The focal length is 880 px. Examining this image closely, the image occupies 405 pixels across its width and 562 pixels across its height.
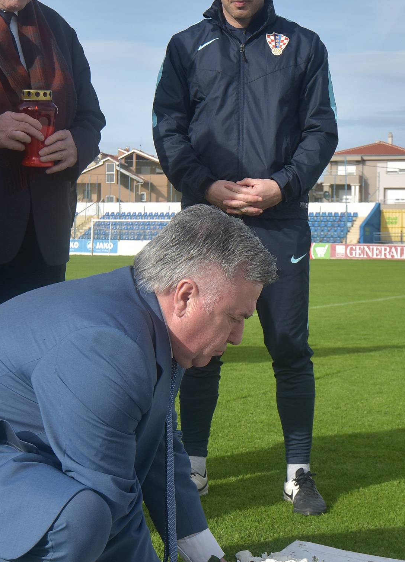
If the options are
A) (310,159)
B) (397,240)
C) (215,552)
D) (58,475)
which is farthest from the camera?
(397,240)

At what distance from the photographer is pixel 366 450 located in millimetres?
5473

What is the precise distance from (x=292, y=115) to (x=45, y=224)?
1.42 metres

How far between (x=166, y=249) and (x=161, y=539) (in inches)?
51.6

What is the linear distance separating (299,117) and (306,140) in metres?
0.17

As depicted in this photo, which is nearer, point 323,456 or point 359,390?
point 323,456

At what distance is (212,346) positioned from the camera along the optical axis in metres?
2.33

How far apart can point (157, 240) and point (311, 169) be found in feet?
6.33

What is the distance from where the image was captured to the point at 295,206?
13.8ft

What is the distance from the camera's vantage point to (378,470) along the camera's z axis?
4968 mm

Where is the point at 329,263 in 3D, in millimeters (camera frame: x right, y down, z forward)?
(5539, -775, 38410)

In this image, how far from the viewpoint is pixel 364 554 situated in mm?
3484

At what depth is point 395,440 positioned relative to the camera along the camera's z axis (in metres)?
5.78

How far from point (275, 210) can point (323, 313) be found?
10.9m

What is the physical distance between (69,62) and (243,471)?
2.42 m

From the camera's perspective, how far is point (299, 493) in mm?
4146

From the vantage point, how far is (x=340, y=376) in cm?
844

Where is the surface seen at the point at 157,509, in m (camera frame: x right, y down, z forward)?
(-0.14, 0.73, 2.80)

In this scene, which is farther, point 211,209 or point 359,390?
point 359,390

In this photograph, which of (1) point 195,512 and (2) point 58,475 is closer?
(2) point 58,475

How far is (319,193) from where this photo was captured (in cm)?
7453

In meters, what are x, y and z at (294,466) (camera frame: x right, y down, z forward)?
(0.45, 0.91, 4.26)

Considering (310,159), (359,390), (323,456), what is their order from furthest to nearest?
(359,390)
(323,456)
(310,159)
